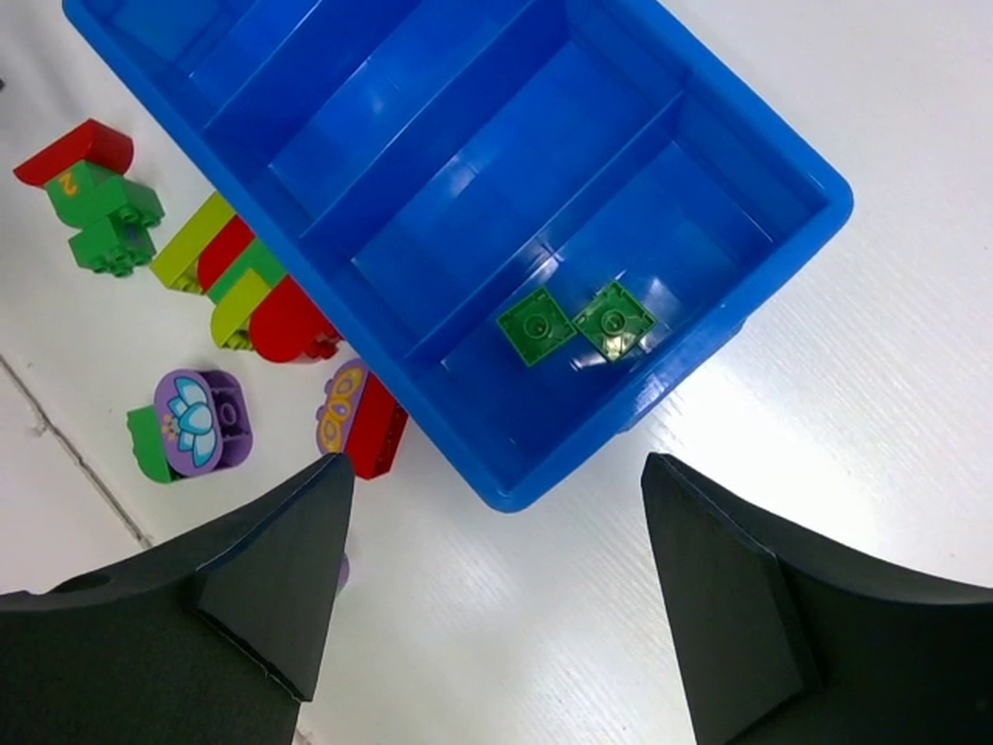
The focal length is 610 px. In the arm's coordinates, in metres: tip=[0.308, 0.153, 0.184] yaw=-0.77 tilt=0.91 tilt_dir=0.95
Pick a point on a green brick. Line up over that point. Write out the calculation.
Green brick: pixel (536, 325)
Spot straight below the gripper: (550, 438)
Offset right in the image ≈ -0.013 m
Offset up in the image ≈ 0.057 m
Image right, in the arm's axes = (cos(yaw), sin(yaw)) = (cos(-0.77), sin(-0.77)) = (0.718, -0.696)
Image up, in the arm's axes = (-sin(yaw), cos(yaw)) = (0.696, 0.718)
Move = offset right × image right + offset up × image up = -0.013 × (0.718, -0.696) + 0.057 × (0.696, 0.718) = (0.030, 0.050) m
New position = tip + move = (0.308, 0.153) + (0.030, 0.050) = (0.338, 0.203) m
Distance to move = √(0.030² + 0.050²) = 0.058 m
Lined up before moving (within 0.02 m)? 0.058 ≥ 0.02, so no
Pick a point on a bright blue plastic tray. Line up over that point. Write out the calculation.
Bright blue plastic tray: pixel (439, 159)
Spot straight below the gripper: (550, 438)
Offset right in the image ≈ -0.067 m
Offset up in the image ≈ 0.154 m
Image right, in the arm's axes = (cos(yaw), sin(yaw)) = (cos(-0.77), sin(-0.77)) = (0.718, -0.696)
Image up, in the arm's axes = (-sin(yaw), cos(yaw)) = (0.696, 0.718)
Move = offset right × image right + offset up × image up = -0.067 × (0.718, -0.696) + 0.154 × (0.696, 0.718) = (0.059, 0.157) m
New position = tip + move = (0.308, 0.153) + (0.059, 0.157) = (0.367, 0.310) m
Distance to move = √(0.059² + 0.157²) = 0.168 m
Lined up before moving (within 0.02 m)? 0.168 ≥ 0.02, so no
